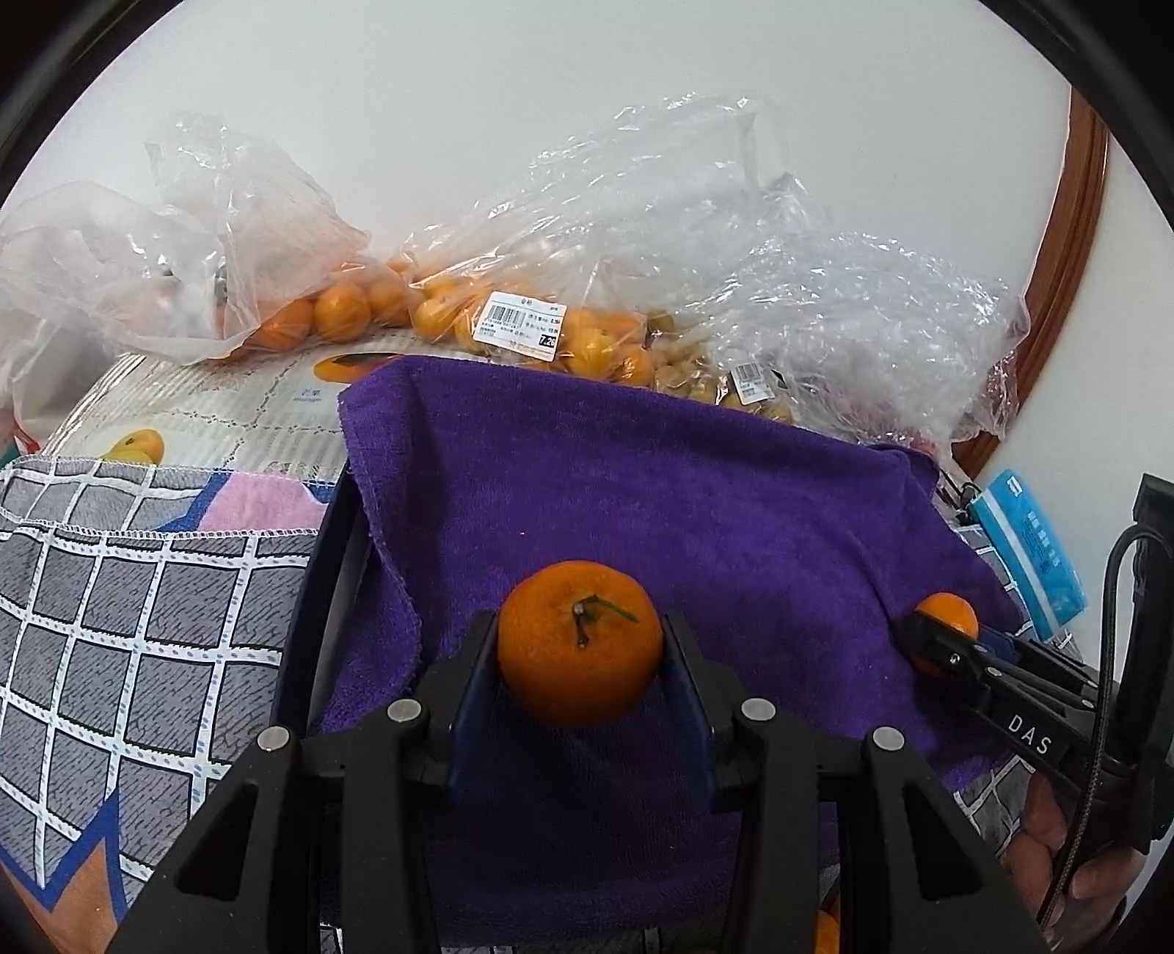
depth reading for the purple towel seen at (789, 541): 215 millimetres.
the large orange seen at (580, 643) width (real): 39 millimetres.
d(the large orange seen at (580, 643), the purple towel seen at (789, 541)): 160 millimetres.
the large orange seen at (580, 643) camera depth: 97 millimetres.
